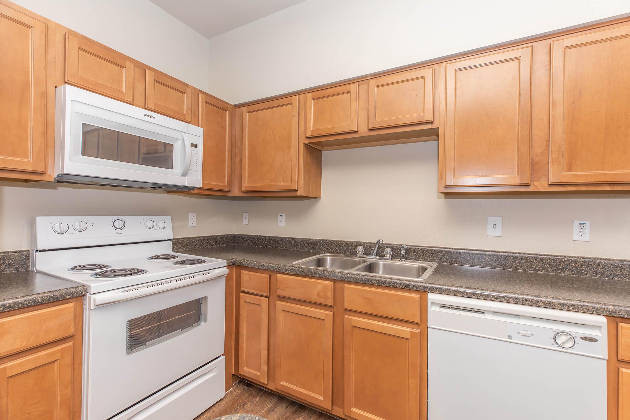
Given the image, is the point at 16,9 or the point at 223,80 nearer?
the point at 16,9

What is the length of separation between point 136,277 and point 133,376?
48cm

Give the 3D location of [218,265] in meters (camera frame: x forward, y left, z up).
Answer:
(1.92, 0.62, -0.36)

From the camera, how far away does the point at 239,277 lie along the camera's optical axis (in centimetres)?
206

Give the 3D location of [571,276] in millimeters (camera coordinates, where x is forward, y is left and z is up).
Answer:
(1614, -1397, -363)

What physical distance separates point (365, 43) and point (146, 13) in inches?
66.7

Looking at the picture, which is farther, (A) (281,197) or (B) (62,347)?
(A) (281,197)

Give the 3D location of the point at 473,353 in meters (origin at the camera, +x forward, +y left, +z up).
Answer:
(1.34, -0.72, -0.65)

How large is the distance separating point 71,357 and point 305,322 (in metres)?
1.12

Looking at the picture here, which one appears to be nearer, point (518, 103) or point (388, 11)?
point (518, 103)

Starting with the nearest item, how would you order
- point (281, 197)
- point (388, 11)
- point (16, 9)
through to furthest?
point (16, 9), point (388, 11), point (281, 197)

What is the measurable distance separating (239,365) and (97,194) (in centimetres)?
148

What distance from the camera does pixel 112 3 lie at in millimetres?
2055

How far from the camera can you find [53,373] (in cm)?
123

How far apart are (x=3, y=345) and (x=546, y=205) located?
8.55 feet

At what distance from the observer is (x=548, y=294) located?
127cm

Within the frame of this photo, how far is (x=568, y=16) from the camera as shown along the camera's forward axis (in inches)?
63.2

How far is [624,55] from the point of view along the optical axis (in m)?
1.34

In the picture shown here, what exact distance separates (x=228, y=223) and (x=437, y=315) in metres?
2.07

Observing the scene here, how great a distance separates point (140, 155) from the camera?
173cm

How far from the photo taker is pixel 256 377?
1986 millimetres

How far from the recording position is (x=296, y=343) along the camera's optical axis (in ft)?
5.99

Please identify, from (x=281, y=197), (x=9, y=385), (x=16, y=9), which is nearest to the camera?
(x=9, y=385)
